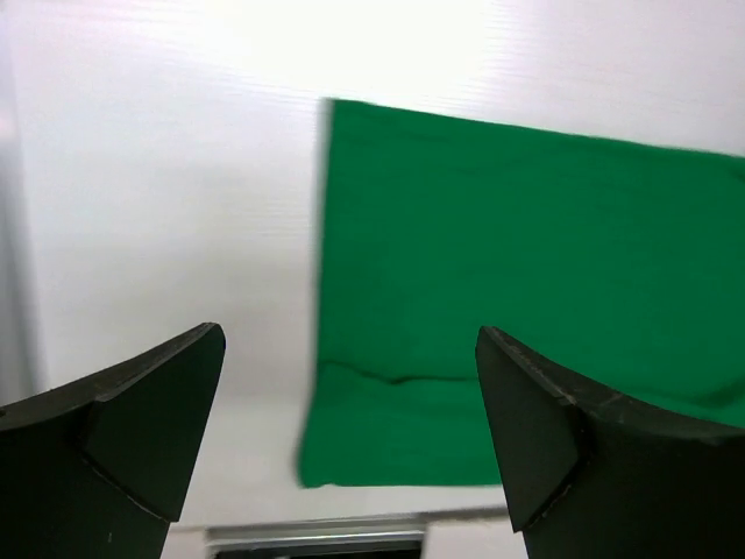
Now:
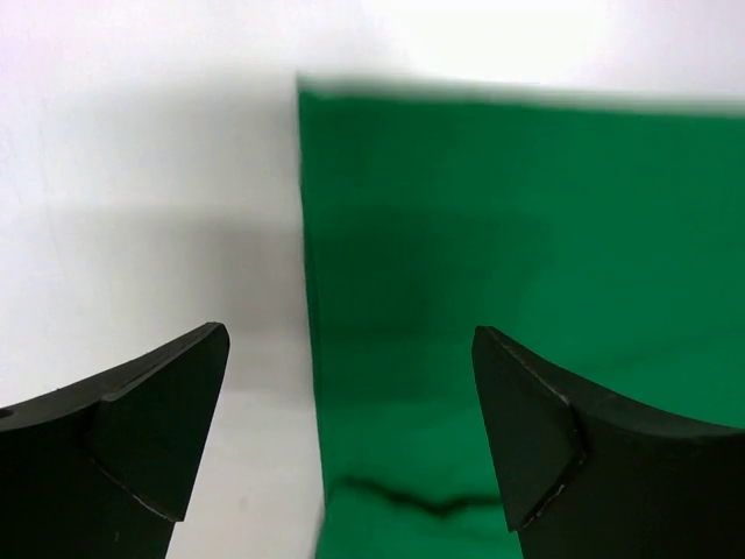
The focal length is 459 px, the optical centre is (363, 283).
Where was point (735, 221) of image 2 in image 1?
[533, 187]
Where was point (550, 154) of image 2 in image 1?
[446, 146]
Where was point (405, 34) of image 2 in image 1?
[380, 84]
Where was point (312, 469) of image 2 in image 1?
[306, 359]
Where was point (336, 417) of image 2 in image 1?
[328, 312]
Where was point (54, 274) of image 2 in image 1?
[165, 200]
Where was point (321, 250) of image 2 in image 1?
[330, 193]
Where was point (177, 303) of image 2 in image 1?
[239, 224]
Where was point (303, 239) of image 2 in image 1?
[321, 185]
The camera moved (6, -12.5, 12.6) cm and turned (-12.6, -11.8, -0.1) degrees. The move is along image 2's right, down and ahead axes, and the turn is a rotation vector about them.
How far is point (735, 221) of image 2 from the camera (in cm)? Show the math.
Same point in image 1: (533, 187)
Lens distortion: small
With the camera's turn undone = (533, 187) rotated by (12.6, 11.8, 0.1) degrees = (672, 57)
Parallax in y = 57 - 221 = -164 px
Pixels from centre = 57 - 283 = -226 px
Depth = (focal length * move down - pixels from centre * move ahead) / parallax = (459 * (-12.5) - (-226) * 12.6) / (-164) = (-5737.5 - (-2847.6)) / (-164) = -2889.9 / (-164) = 17.6 cm
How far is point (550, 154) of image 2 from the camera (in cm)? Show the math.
Same point in image 1: (446, 146)
Lens distortion: small
With the camera's turn undone = (446, 146) rotated by (12.6, 11.8, 0.1) degrees = (564, 12)
Parallax in y = 12 - 154 = -142 px
Pixels from centre = 12 - 283 = -271 px
Depth = (focal length * move down - pixels from centre * move ahead) / parallax = (459 * (-12.5) - (-271) * 12.6) / (-142) = (-5737.5 - (-3414.6)) / (-142) = -2322.9 / (-142) = 16.4 cm
